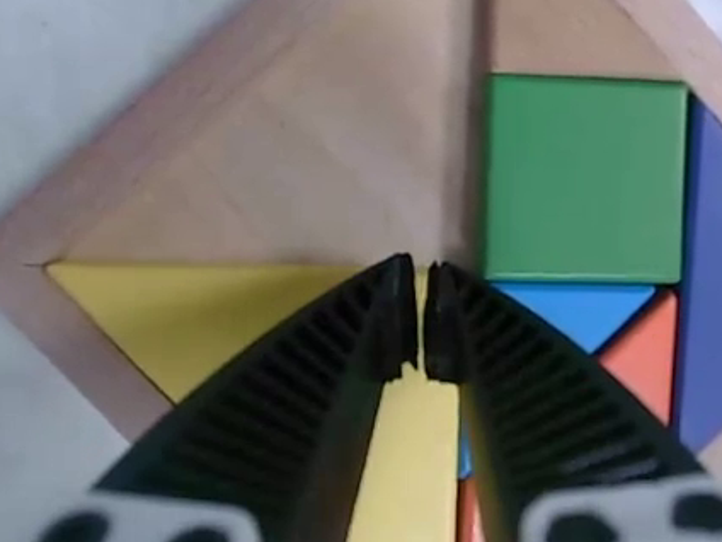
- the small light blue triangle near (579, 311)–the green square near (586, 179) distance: 0.9 in
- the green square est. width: 1.4 in
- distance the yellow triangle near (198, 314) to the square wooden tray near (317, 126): 1.5 in
